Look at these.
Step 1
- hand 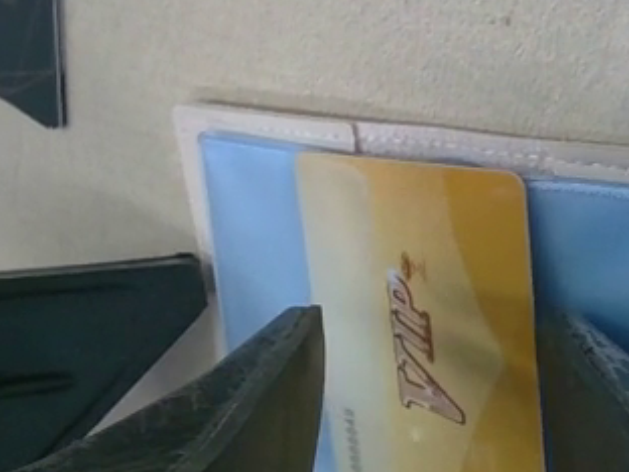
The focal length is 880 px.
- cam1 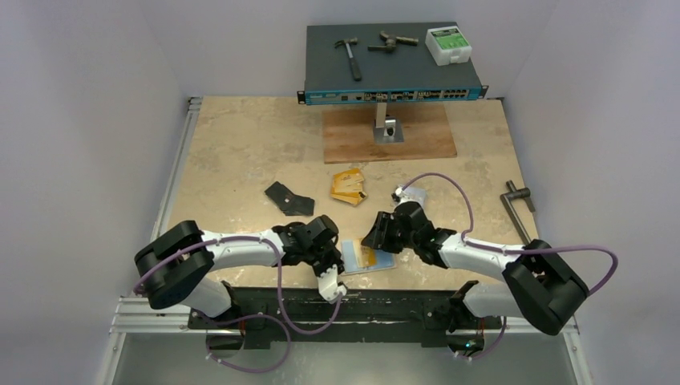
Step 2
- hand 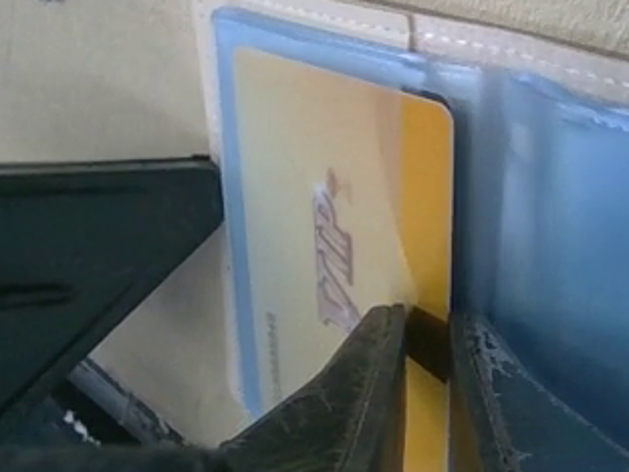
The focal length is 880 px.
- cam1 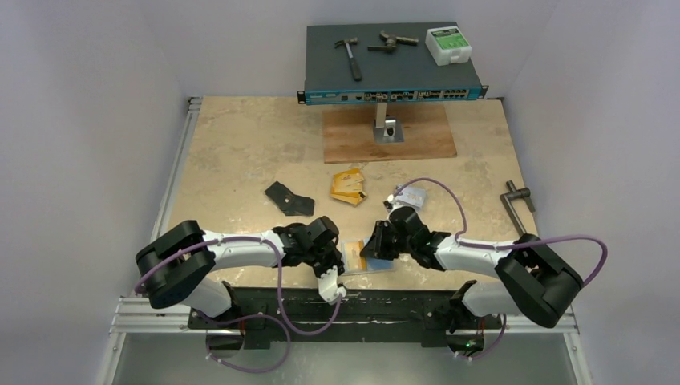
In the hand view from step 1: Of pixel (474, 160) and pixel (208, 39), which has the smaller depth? pixel (474, 160)
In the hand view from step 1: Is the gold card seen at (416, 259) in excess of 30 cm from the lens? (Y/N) N
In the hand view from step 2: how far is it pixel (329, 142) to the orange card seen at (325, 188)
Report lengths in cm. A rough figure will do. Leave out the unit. 1
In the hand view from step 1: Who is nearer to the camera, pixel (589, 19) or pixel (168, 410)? pixel (168, 410)
